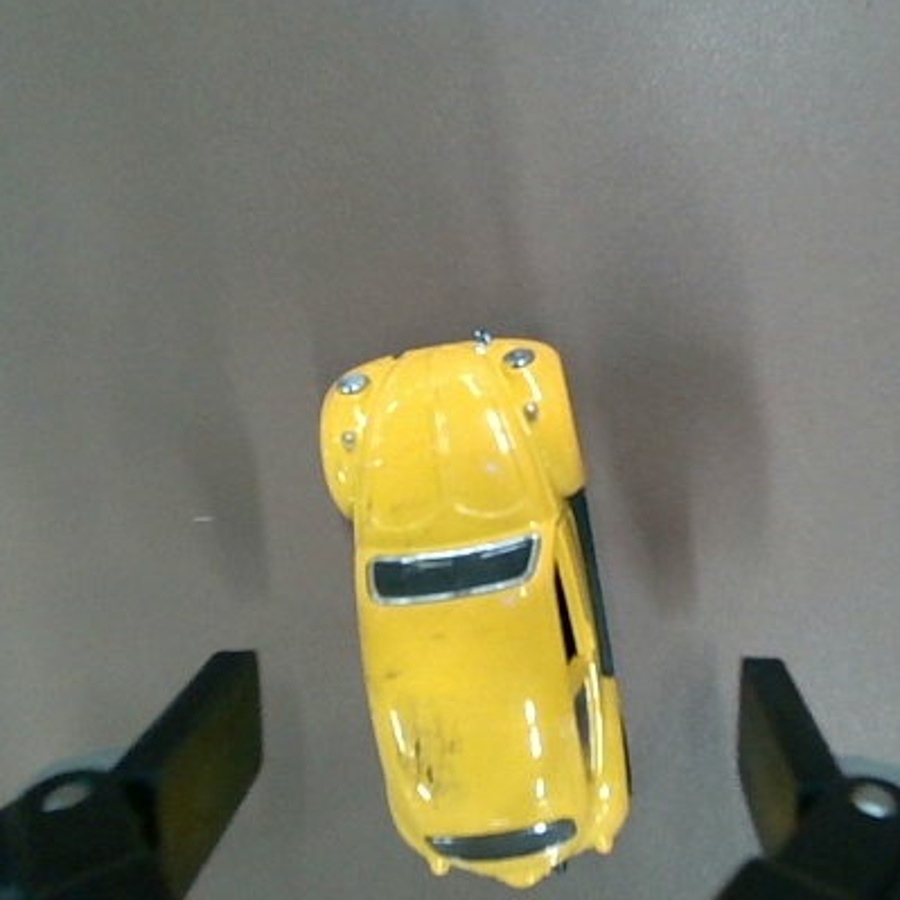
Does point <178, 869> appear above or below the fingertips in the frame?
below
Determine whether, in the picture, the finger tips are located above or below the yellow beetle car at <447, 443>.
below
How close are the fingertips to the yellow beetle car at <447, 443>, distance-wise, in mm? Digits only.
48
